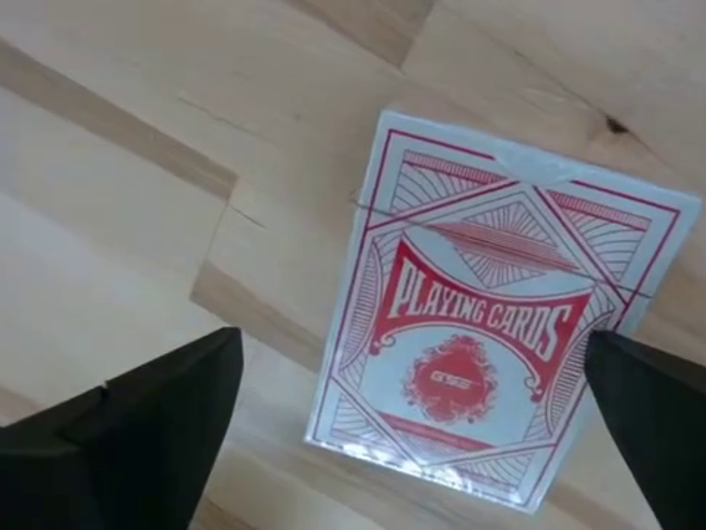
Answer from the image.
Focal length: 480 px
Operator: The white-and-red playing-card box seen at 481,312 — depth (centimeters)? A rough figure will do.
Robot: 11 centimeters.
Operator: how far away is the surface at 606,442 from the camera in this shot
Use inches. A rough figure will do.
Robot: 5 inches.
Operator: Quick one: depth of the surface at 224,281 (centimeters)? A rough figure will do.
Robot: 14 centimeters.
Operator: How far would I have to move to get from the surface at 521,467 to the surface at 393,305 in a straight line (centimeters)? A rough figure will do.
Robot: 5 centimeters.
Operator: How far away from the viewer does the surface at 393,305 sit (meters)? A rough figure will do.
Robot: 0.11 meters.
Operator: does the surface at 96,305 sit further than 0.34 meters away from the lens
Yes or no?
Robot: No.
